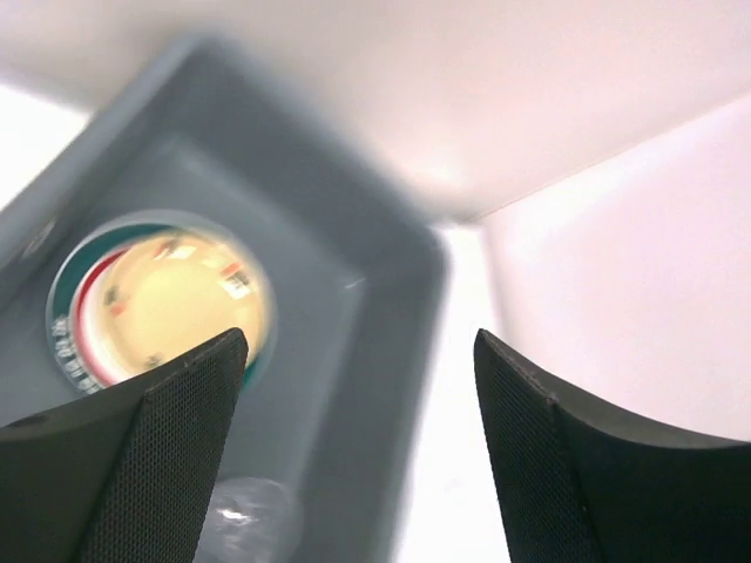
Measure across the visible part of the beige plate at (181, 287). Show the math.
Actual span ≈ 15.8 cm
Opposite edges: (98, 308), (265, 291)
Span in pixels = √((265 − 98)² + (308 − 291)²) = 168 px
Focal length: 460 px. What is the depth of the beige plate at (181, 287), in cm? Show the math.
Distance from the camera = focal length × actual span / span in pixels = 460 × 15.8 / 168 = 43.3 cm
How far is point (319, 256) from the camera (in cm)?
60.2
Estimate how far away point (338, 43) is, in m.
0.458
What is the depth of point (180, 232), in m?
0.449
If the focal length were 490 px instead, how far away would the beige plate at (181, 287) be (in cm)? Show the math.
Distance from the camera = focal length × actual span / span in pixels = 490 × 15.8 / 168 = 46.1 cm
